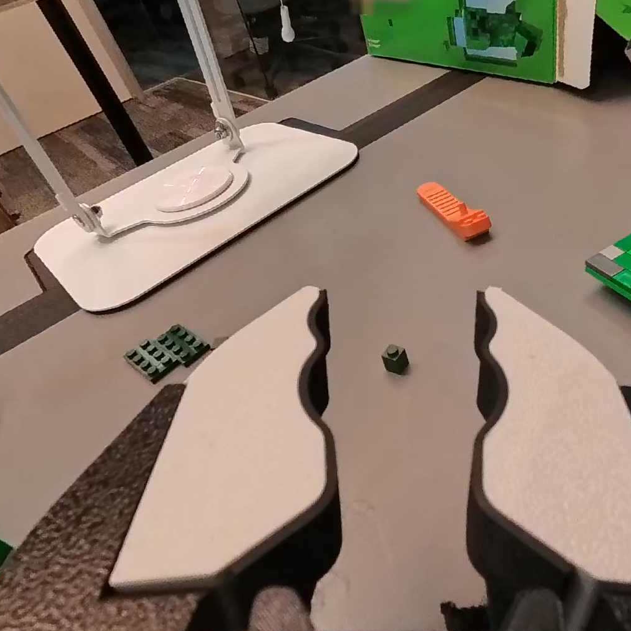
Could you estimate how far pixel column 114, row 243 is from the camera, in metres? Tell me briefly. Estimated at 0.394m.
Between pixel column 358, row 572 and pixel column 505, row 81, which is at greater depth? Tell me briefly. Pixel column 505, row 81 is the farther one.
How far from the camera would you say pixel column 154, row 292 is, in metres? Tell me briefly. I'd say 0.337m.
